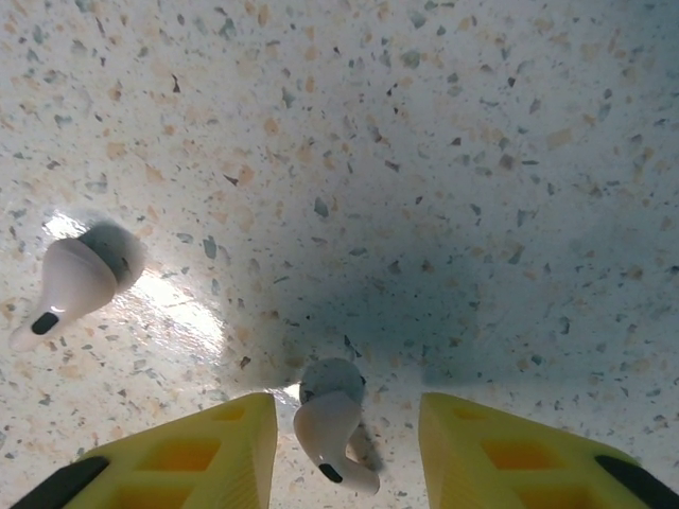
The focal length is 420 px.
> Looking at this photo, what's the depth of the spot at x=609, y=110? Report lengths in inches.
Roughly 3.3 inches
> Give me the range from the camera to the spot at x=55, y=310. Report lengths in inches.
Roughly 3.3 inches
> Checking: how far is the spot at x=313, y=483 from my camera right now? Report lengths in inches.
Roughly 4.4 inches
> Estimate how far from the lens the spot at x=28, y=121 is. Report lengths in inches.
Roughly 3.4 inches
